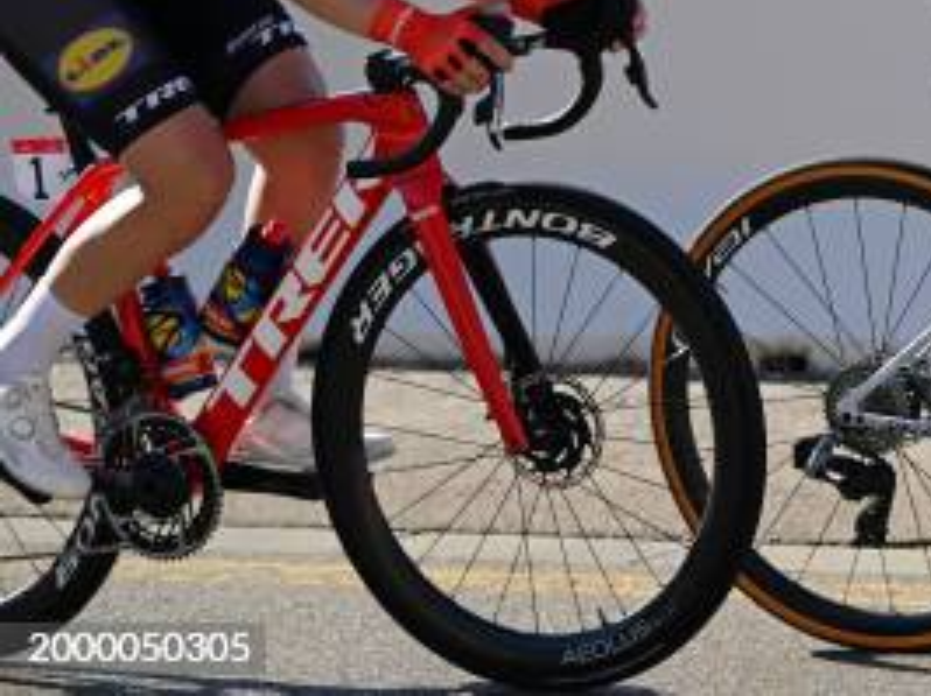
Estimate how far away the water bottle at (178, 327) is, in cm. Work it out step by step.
Endpoints: (155, 274), (197, 393)
Real size ≈ 19.4 cm
Apparent size = √((197 - 155)² + (393 - 274)²) = 126 px
Focal length ≈ 8670 px
Depth = focal length × real size / apparent size = 8670 × 19.4 / 126 = 1334.9 cm
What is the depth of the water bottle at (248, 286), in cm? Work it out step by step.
Endpoints: (280, 225), (212, 343)
Real size ≈ 20.6 cm
Apparent size = √((280 - 212)² + (343 - 225)²) = 136 px
Depth = focal length × real size / apparent size = 8670 × 20.6 / 136 = 1313.2 cm
